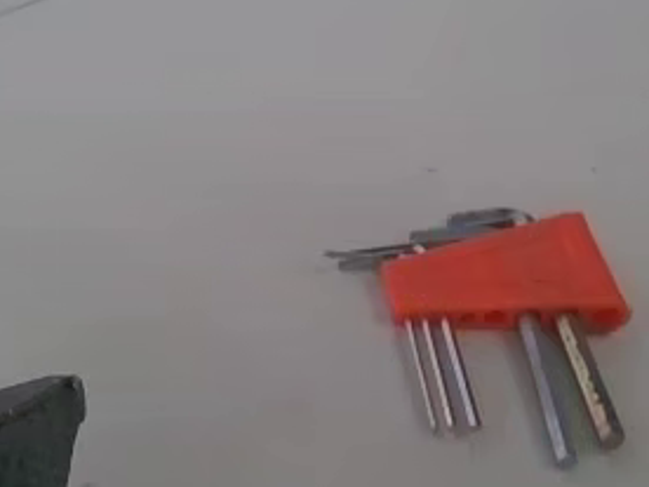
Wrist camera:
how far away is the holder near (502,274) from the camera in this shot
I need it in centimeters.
Approx. 20.0 centimeters
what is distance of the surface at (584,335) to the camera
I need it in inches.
Approx. 7.6 inches
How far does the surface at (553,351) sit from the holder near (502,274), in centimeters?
Approx. 2.0 centimeters
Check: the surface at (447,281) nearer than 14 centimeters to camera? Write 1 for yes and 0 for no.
0
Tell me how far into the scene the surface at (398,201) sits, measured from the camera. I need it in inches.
Approx. 8.9 inches
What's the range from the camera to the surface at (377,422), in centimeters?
Approx. 17.7 centimeters
